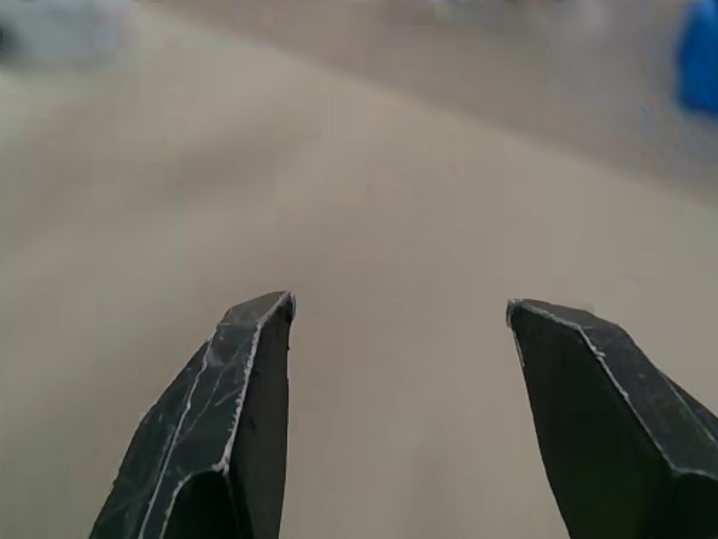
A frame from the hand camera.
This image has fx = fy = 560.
**Question:** I need to know if the spot at (7, 26) is closer than 0.3 meters to the camera. Return a boolean.
**Answer:** True

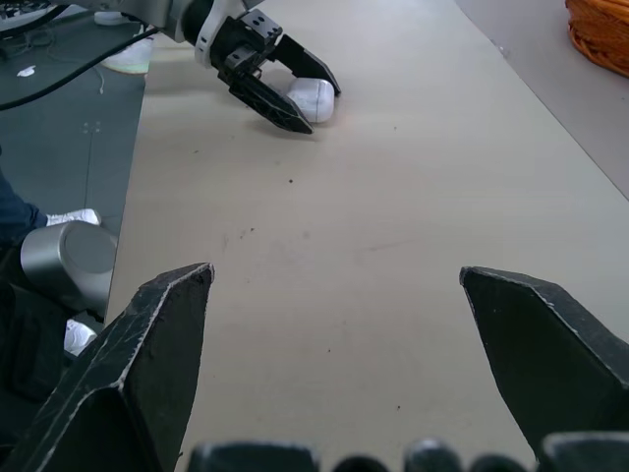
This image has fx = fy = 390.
**Question:** I need to know if the spot at (283, 141) is closer than 0.5 meters to the camera. Return a boolean.
**Answer:** True

